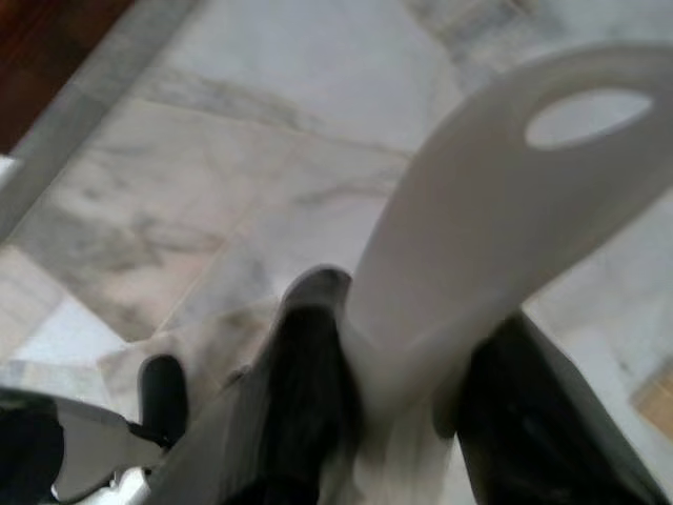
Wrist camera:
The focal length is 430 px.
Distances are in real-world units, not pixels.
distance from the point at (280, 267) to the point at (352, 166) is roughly 7.8 inches
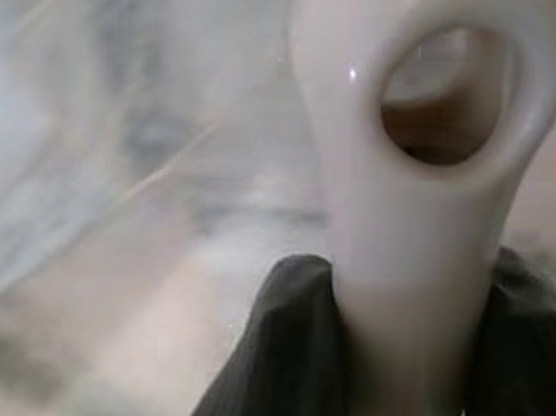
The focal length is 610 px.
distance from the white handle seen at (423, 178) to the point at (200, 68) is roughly 30.5 inches
